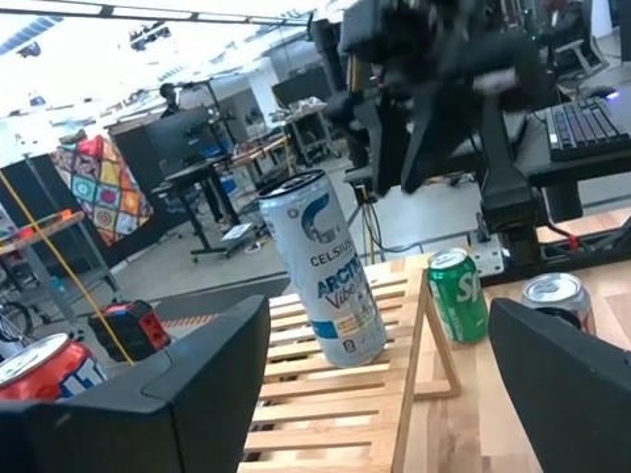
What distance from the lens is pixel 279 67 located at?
17.830 ft

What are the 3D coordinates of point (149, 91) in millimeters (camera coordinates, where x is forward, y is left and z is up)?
(5254, 1998, 1751)

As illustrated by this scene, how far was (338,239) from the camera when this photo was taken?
1.041 feet

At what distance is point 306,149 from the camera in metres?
5.530

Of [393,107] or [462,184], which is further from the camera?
[462,184]

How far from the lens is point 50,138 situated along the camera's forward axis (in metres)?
5.037

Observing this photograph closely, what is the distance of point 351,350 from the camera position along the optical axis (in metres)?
0.332

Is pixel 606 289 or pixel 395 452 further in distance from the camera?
pixel 606 289

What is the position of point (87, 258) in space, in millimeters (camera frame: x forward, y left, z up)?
(4224, 2195, -210)

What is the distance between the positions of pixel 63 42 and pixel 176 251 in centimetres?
263.6

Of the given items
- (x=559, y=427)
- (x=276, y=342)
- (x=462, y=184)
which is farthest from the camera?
(x=462, y=184)

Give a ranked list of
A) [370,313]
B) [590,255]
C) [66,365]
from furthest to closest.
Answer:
[590,255] → [370,313] → [66,365]

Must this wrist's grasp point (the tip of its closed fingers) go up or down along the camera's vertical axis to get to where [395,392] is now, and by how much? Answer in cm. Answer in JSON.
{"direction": "down", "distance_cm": 9.2}

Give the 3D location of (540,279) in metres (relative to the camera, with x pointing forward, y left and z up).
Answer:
(0.430, -0.236, -0.045)

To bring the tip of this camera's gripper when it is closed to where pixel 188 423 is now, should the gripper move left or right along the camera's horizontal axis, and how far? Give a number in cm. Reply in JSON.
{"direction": "left", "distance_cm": 3.6}

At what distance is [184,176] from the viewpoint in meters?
4.349

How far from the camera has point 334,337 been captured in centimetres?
33.1

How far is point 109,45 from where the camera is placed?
5.044m

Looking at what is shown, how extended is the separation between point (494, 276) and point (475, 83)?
0.464 meters

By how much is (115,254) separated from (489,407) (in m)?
5.669

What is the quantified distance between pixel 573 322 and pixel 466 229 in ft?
8.851

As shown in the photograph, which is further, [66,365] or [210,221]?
[210,221]

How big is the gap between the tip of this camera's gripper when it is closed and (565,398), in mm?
46

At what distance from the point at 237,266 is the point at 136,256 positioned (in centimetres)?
229.7

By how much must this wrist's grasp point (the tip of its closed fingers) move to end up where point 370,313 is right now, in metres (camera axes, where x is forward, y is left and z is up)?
(0.223, -0.026, -0.040)

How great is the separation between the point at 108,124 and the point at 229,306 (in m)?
3.336

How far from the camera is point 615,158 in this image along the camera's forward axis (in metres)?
0.831
